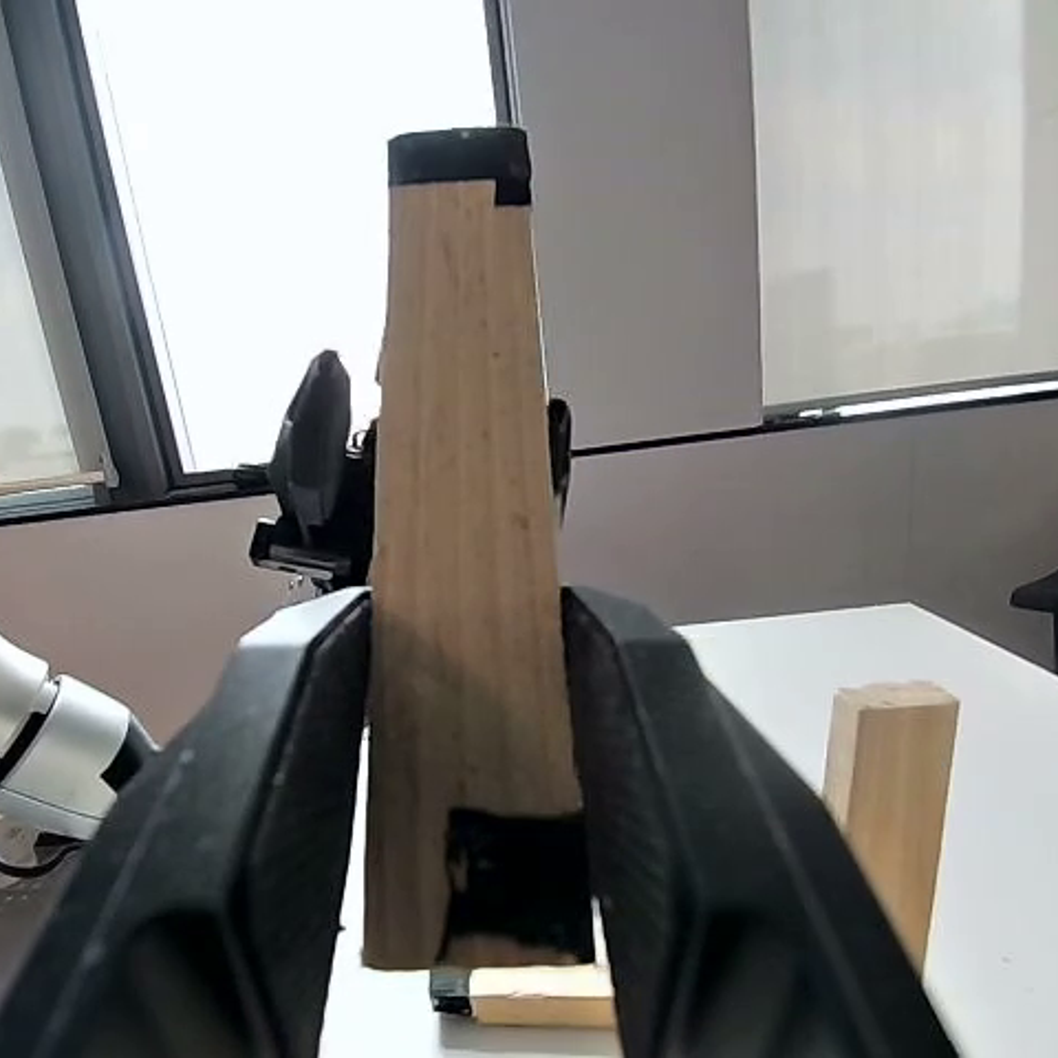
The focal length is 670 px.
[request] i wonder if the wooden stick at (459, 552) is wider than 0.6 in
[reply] yes
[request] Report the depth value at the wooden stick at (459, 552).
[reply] It's roughly 4 in from the lens.
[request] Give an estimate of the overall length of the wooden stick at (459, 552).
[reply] That's around 6 in.
